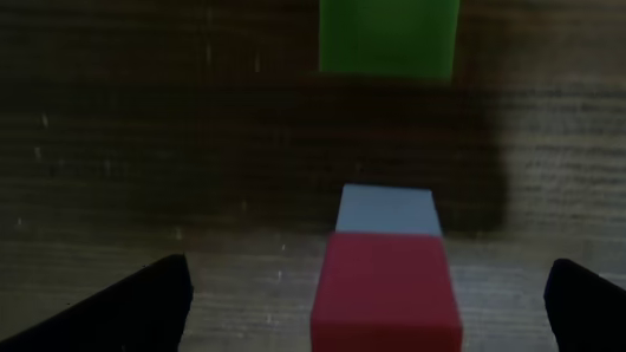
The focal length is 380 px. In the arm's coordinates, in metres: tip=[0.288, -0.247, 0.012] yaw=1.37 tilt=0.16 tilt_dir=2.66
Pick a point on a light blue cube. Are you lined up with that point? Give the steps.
Light blue cube: at (390, 210)
Spot straight below the gripper: (366, 233)
Error right in the image ≈ 0.007 m
Error up in the image ≈ 0.016 m
Image right, in the arm's axes = (cos(yaw), sin(yaw)) = (cos(1.37), sin(1.37)) = (0.199, 0.980)
Image up, in the arm's axes = (-sin(yaw), cos(yaw)) = (-0.980, 0.199)
Move = error right · image right + error up · image up = 0.007 · (0.199, 0.980) + 0.016 · (-0.980, 0.199) = (-0.014, 0.010) m
Target = tip + move = (0.288, -0.247) + (-0.014, 0.010) = (0.274, -0.237) m
Distance to move = √((-0.014)² + 0.010²) = 0.017 m
Lined up (within 0.02 m)? 0.017 < 0.02, so yes
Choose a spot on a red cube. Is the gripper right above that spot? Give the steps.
Red cube: at (386, 293)
Spot straight below the gripper: (366, 233)
Error right in the image ≈ 0.005 m
Error up in the image ≈ 0.015 m (as if seen from straight overhead; perspective puts the point's pixel below the landing spot)
Image right, in the arm's axes = (cos(yaw), sin(yaw)) = (cos(1.37), sin(1.37)) = (0.199, 0.980)
Image up, in the arm's axes = (-sin(yaw), cos(yaw)) = (-0.980, 0.199)
Move = error right · image right + error up · image up = 0.005 · (0.199, 0.980) + 0.015 · (-0.980, 0.199) = (-0.014, 0.008) m
Target = tip + move = (0.288, -0.247) + (-0.014, 0.008) = (0.274, -0.239) m
Distance to move = √((-0.014)² + 0.008²) = 0.016 m
Lined up (within 0.02 m)? 0.016 < 0.02, so yes
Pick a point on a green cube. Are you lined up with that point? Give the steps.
Green cube: at (391, 1)
Spot straight below the gripper: (366, 233)
Error right in the image ≈ 0.006 m
Error up in the image ≈ 0.067 m
Image right, in the arm's axes = (cos(yaw), sin(yaw)) = (cos(1.37), sin(1.37)) = (0.199, 0.980)
Image up, in the arm's axes = (-sin(yaw), cos(yaw)) = (-0.980, 0.199)
Move = error right · image right + error up · image up = 0.006 · (0.199, 0.980) + 0.067 · (-0.980, 0.199) = (-0.064, 0.019) m
Target = tip + move = (0.288, -0.247) + (-0.064, 0.019) = (0.224, -0.228) m
Distance to move = √((-0.064)² + 0.019²) = 0.067 m
Lined up (within 0.02 m)? 0.067 ≥ 0.02, so no
